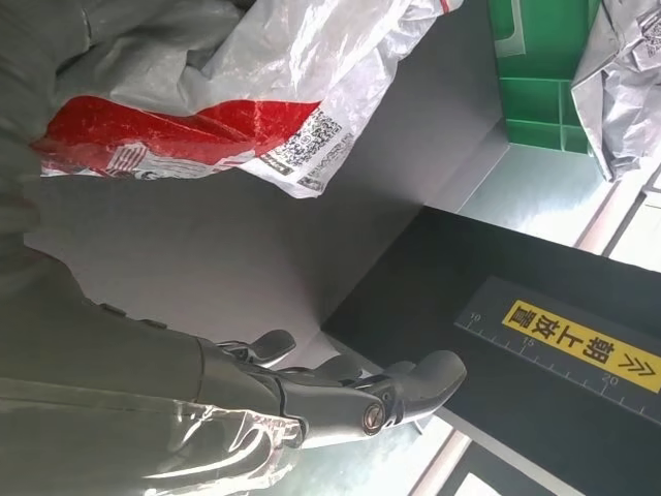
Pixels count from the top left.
**Which is nearer to us in this shot, point (618, 437) or point (642, 147)?**
point (618, 437)

**How far away from the viewer does point (548, 283) sit? In inches, please. No need to be exact. Just the number.**
12

**Compared with point (570, 37), is point (203, 255) closer to the camera? Return a boolean.**
true

**Estimate depth: point (348, 231). In inches, please. No need to be exact. Just the number.**
14

**Give the depth of point (428, 322) relative to the camera. In inches, please. No need to be exact. Just the number.**
12

**Distance of point (618, 437) relative to point (642, 147)? In inches, please. No need to be exact. Just the number.**
11

